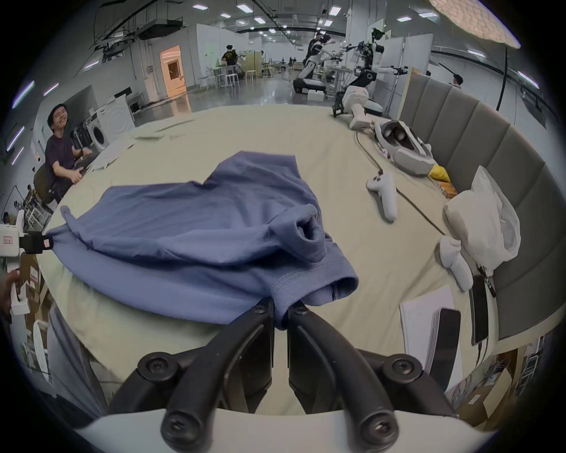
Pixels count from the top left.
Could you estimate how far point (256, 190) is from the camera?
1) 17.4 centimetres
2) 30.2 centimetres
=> 2)
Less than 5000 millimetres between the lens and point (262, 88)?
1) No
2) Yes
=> 2)
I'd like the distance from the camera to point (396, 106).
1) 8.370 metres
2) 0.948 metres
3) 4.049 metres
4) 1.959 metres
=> 4)
